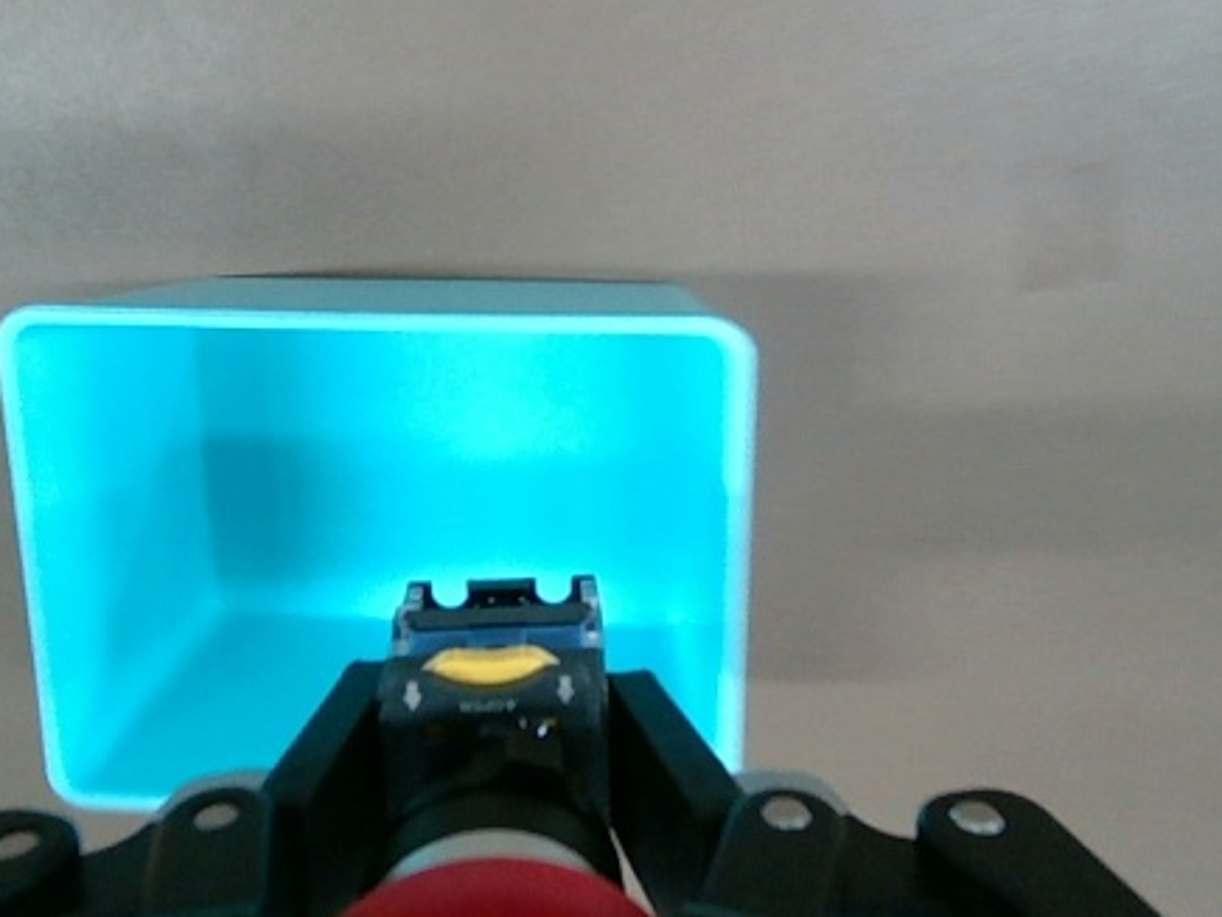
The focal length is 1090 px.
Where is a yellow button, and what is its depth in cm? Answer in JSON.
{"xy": [458, 663], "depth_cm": 13.5}
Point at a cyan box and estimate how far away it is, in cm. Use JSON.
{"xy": [250, 452], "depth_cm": 28.1}
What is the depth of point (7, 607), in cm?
29.6
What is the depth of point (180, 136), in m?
0.267
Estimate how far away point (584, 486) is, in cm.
27.8
